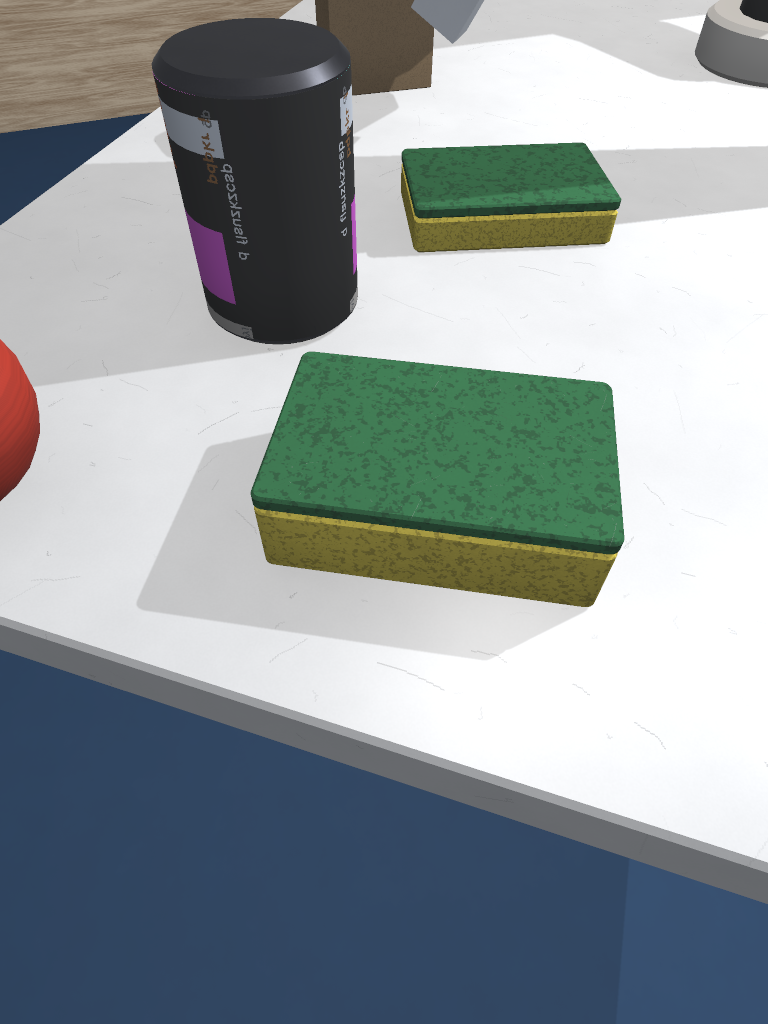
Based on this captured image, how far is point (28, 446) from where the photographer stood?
232 mm

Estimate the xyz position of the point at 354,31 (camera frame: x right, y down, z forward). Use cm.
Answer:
(-2.1, -33.9, 46.9)

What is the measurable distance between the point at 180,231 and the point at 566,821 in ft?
1.15

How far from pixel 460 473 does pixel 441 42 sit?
1.766 feet

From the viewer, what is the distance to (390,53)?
486 millimetres

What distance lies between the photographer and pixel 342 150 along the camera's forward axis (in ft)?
0.86

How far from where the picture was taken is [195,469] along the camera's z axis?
0.861 ft

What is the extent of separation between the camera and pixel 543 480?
0.21 m

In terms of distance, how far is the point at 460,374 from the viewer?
242mm

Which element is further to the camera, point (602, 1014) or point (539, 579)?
point (602, 1014)

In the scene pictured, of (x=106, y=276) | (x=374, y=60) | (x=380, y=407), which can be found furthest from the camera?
(x=374, y=60)

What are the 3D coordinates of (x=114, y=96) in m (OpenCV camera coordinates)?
(-1.069, -1.649, 2.640)

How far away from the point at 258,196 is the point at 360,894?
0.98 m

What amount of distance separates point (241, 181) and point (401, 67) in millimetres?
328

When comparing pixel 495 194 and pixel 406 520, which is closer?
pixel 406 520

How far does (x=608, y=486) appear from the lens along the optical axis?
208 millimetres

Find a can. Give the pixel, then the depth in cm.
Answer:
(265, 172), 24.7 cm

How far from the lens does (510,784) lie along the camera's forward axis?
189mm
